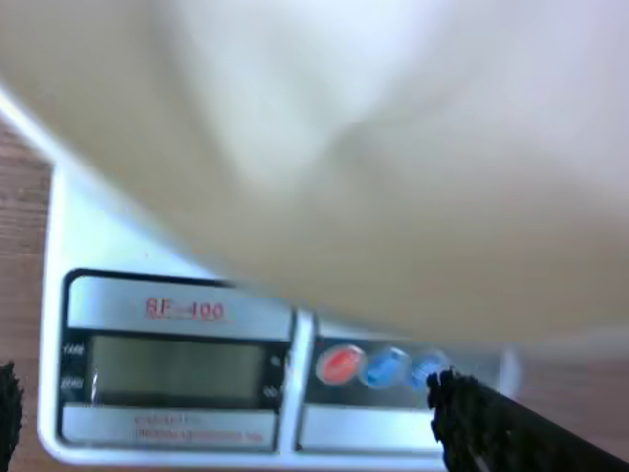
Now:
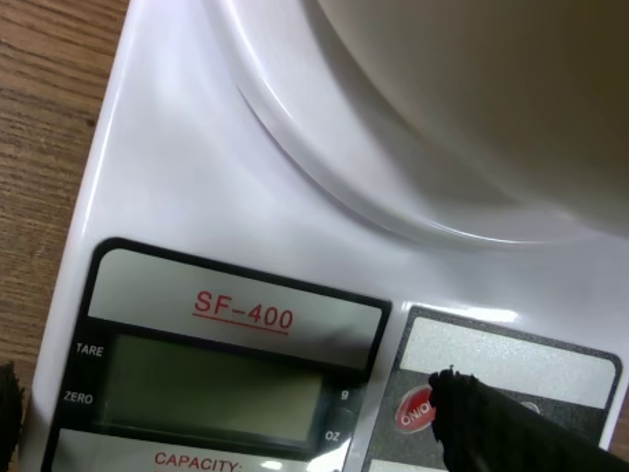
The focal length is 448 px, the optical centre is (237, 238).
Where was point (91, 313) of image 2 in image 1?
[70, 324]
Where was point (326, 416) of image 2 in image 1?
[263, 377]
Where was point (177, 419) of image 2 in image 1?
[148, 390]
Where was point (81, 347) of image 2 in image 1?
[68, 348]
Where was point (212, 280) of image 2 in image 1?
[154, 290]
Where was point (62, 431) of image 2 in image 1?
[65, 407]
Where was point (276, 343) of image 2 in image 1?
[214, 329]
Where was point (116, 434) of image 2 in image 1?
[105, 405]
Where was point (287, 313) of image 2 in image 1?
[218, 306]
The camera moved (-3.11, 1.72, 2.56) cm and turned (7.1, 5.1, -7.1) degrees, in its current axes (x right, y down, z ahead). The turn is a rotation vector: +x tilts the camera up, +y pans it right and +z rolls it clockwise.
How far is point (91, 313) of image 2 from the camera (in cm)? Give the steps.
Same point in image 1: (70, 324)
Lens distortion: small
Without the rotation = (70, 324) rotated by (-7.1, -5.1, 7.1) degrees = (3, 362)
Disparity in x = 3 - 91 = -88 px
Pixels from centre = 3 - 237 = -234 px
Depth = (focal length * move right - pixels from centre * move ahead) / disparity = (448 * (-3.11) - (-234) * 2.56) / (-88) = (-1393.28 - (-599.04)) / (-88) = -794.24 / (-88) = 9.0 cm
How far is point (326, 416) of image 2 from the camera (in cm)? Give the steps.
Same point in image 1: (263, 377)
Lens distortion: small
Without the rotation = (263, 377) rotated by (-7.1, -5.1, 7.1) degrees = (202, 440)
Disparity in x = 202 - 326 = -124 px
Pixels from centre = 202 - 237 = -35 px
Depth = (focal length * move right - pixels from centre * move ahead) / disparity = (448 * (-3.11) - (-35) * 2.56) / (-124) = (-1393.28 - (-89.6)) / (-124) = -1303.68 / (-124) = 10.5 cm
